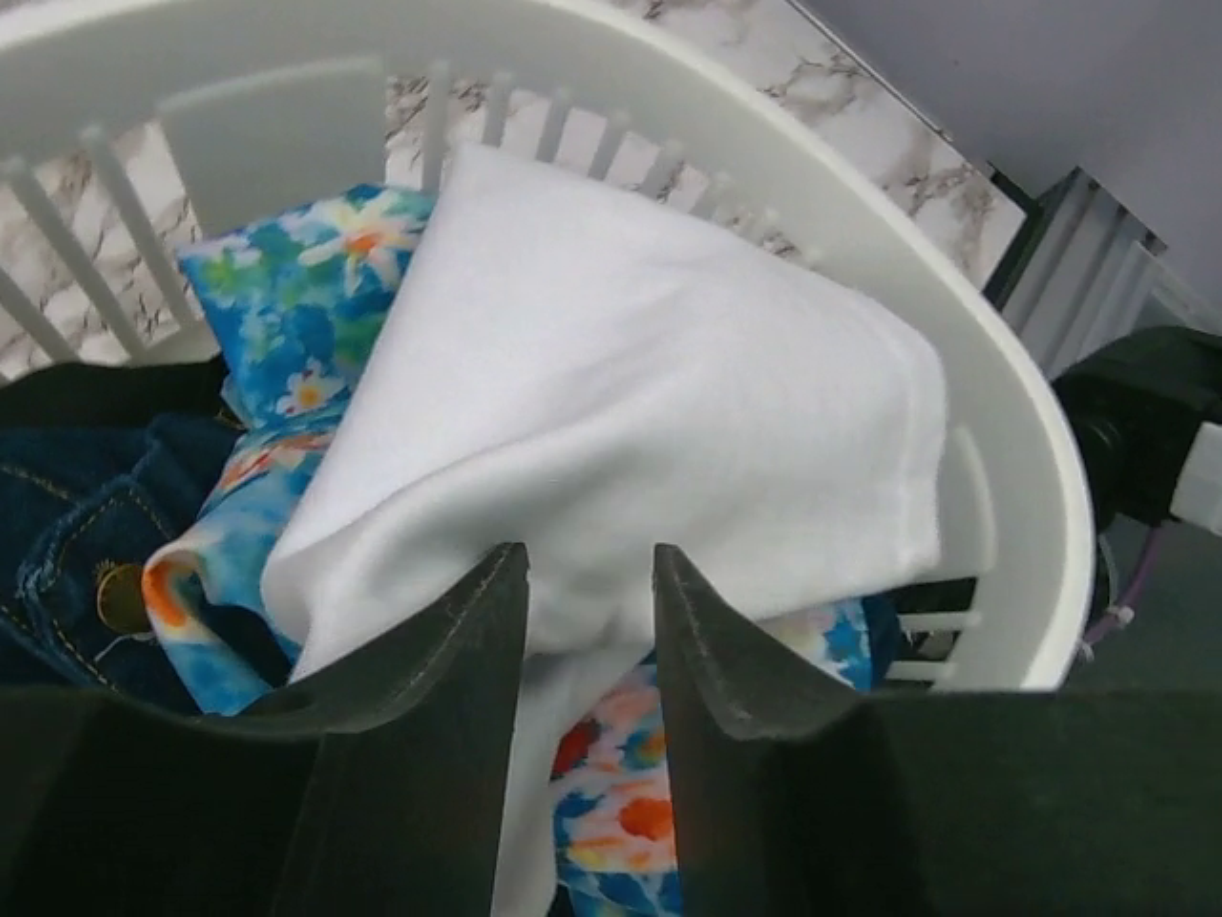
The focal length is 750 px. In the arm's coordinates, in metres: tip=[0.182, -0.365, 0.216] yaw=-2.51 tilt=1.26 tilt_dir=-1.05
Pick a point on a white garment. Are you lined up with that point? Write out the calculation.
White garment: pixel (604, 381)
Spot straight below the gripper: (560, 582)
Gap right in the picture: about 0.008 m
Gap up in the picture: about 0.048 m
Picture right, in the arm's axes = (cos(yaw), sin(yaw)) = (cos(-2.51), sin(-2.51)) = (-0.807, -0.590)
Picture up, in the arm's axes = (-sin(yaw), cos(yaw)) = (0.590, -0.807)
Move = gap right * picture right + gap up * picture up = 0.008 * (-0.807, -0.590) + 0.048 * (0.590, -0.807) = (0.022, -0.043) m
Goal = tip + move = (0.182, -0.365) + (0.022, -0.043) = (0.204, -0.408) m
Distance to move = sqrt(0.022^2 + (-0.043)^2) = 0.048 m
Lined up (within 0.02 m)? 0.048 >= 0.02, so no
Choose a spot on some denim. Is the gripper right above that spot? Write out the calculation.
Denim: pixel (90, 497)
Spot straight below the gripper: (560, 582)
Gap right in the picture: about -0.106 m
Gap up in the picture: about 0.021 m
Picture right, in the arm's axes = (cos(yaw), sin(yaw)) = (cos(-2.51), sin(-2.51)) = (-0.807, -0.590)
Picture up, in the arm's axes = (-sin(yaw), cos(yaw)) = (0.590, -0.807)
Move = gap right * picture right + gap up * picture up = -0.106 * (-0.807, -0.590) + 0.021 * (0.590, -0.807) = (0.098, 0.046) m
Goal = tip + move = (0.182, -0.365) + (0.098, 0.046) = (0.280, -0.319) m
Distance to move = sqrt(0.098^2 + 0.046^2) = 0.108 m
Lined up (within 0.02 m)? 0.108 >= 0.02, so no
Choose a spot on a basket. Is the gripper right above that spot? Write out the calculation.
Basket: pixel (235, 77)
Spot straight below the gripper: (560, 582)
Gap right in the picture: about -0.097 m
Gap up in the picture: about 0.158 m
Picture right, in the arm's axes = (cos(yaw), sin(yaw)) = (cos(-2.51), sin(-2.51)) = (-0.807, -0.590)
Picture up, in the arm's axes = (-sin(yaw), cos(yaw)) = (0.590, -0.807)
Move = gap right * picture right + gap up * picture up = -0.097 * (-0.807, -0.590) + 0.158 * (0.590, -0.807) = (0.171, -0.070) m
Goal = tip + move = (0.182, -0.365) + (0.171, -0.070) = (0.353, -0.435) m
Distance to move = sqrt(0.171^2 + (-0.070)^2) = 0.185 m
Lined up (within 0.02 m)? 0.185 >= 0.02, so no
